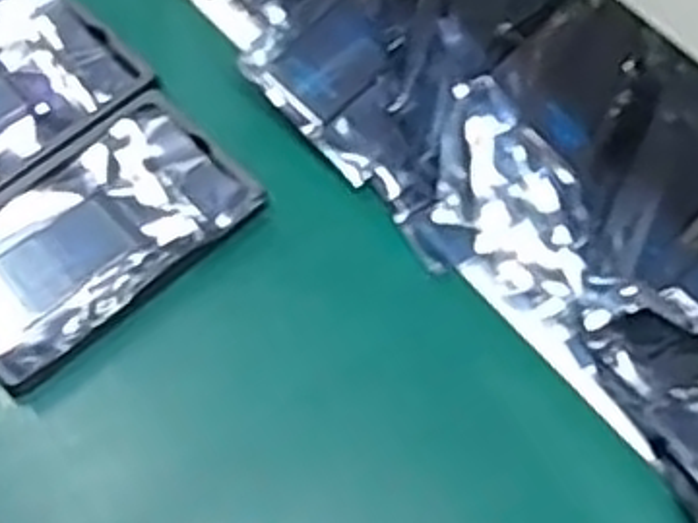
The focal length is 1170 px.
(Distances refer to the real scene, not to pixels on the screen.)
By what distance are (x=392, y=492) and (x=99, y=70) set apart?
27.6 centimetres

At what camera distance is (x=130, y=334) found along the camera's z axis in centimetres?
56.8

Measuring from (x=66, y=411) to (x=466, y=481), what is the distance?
189mm

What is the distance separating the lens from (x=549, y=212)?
55.6cm

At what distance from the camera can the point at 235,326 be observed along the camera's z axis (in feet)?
1.869

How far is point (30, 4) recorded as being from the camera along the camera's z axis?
24.98 inches

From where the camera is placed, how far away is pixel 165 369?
56.0cm

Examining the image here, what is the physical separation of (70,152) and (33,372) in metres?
0.126

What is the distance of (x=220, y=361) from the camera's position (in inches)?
22.13

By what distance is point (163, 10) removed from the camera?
26.39 inches

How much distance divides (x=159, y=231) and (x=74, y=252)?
44 millimetres

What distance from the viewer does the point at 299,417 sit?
1.804ft

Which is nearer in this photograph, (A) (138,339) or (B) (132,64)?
(A) (138,339)

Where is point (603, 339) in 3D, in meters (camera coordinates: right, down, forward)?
(0.118, 0.036, 0.556)

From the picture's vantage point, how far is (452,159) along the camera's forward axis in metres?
0.577

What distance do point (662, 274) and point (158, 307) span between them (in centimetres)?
23.9

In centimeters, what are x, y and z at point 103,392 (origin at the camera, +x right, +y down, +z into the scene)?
(-11.8, 6.3, 55.3)

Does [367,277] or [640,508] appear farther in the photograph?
[367,277]

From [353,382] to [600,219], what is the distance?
13.8 cm

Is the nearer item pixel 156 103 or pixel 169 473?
pixel 169 473

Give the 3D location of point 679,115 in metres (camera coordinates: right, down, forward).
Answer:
(0.158, -0.071, 0.574)
